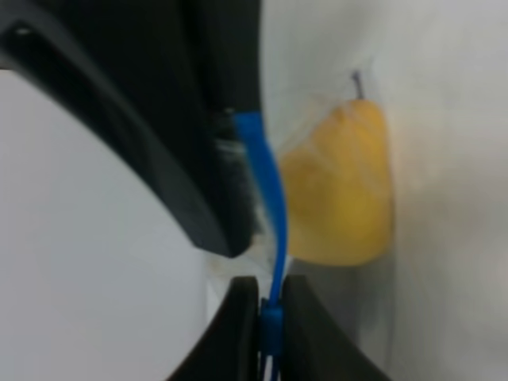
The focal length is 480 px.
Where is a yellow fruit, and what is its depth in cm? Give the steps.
Position in the image: (336, 174)
Opposite edges: (329, 115), (343, 265)
Apparent size = √((343 − 329)² + (265 − 115)²) = 151 px
Real size ≈ 7.8 cm
Distance from the camera = focal length × real size / apparent size = 480 × 7.8 / 151 = 24.8 cm
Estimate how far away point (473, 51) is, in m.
0.220
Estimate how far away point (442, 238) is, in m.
0.241
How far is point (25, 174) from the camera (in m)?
0.535
